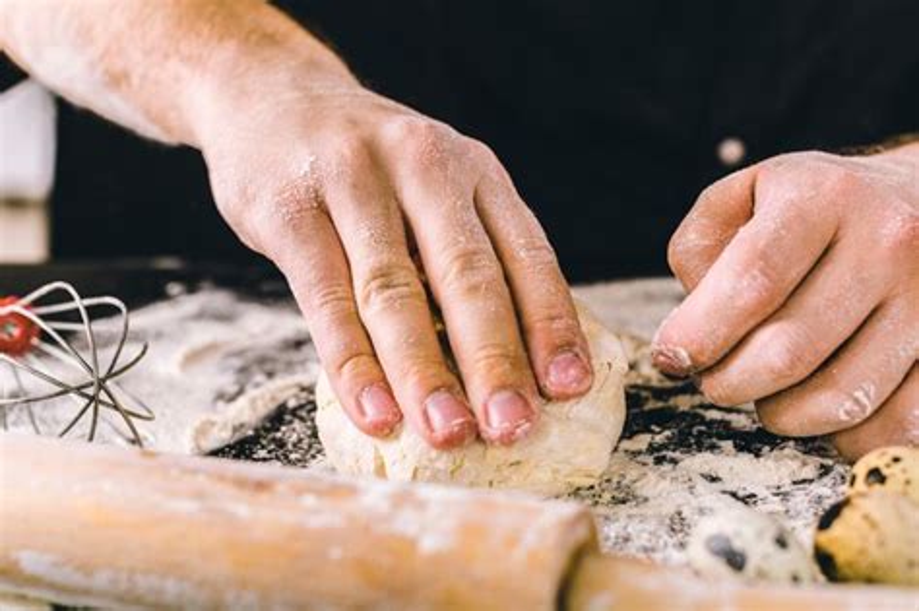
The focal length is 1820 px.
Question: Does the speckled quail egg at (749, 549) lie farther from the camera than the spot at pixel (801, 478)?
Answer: No.

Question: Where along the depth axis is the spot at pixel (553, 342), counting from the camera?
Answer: ~517 mm.

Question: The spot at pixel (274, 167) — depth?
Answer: ~561 mm.

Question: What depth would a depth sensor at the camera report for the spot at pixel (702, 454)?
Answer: ~549 mm.

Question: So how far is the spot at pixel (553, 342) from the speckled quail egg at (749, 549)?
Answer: ~99 mm.

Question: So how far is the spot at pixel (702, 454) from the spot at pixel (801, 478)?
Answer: ~32 mm.

